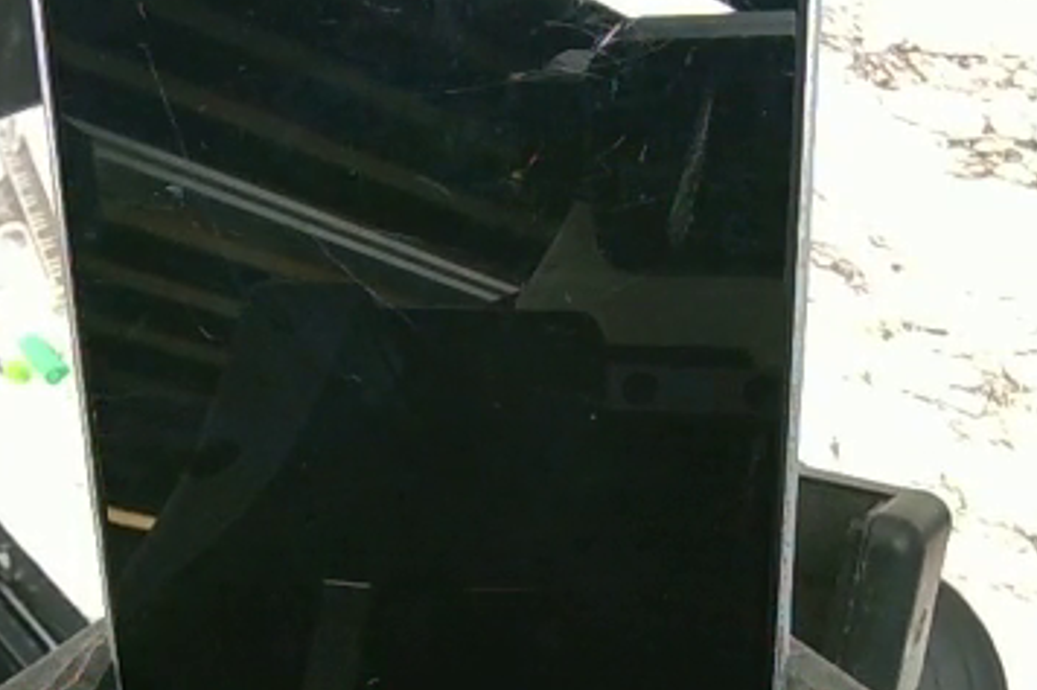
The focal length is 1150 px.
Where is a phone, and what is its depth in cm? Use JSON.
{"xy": [426, 80], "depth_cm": 9.9}
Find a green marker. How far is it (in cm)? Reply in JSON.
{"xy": [36, 350], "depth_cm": 57.2}
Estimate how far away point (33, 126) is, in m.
0.635
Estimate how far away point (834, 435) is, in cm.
42.2
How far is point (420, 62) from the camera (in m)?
0.098
